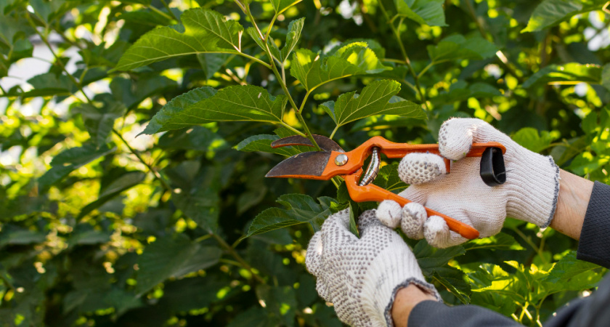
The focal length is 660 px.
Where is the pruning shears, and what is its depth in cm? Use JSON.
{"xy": [374, 148], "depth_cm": 58.5}
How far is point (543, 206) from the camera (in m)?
0.580
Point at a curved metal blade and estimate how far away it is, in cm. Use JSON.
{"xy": [307, 142], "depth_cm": 59.8}
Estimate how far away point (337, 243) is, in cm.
53.6
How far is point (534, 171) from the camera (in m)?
0.591
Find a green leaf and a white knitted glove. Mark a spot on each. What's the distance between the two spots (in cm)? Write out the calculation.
Green leaf: at (219, 108), depth ≈ 56.2 cm
White knitted glove: at (470, 187), depth ≈ 58.9 cm
Difference across the image ≈ 22.9 cm
Depth difference = 58.9 - 56.2 = 2.7 cm
Total distance = sqrt(difference across the image^2 + depth difference^2) = sqrt(22.9^2 + 2.7^2) = 23.1 cm
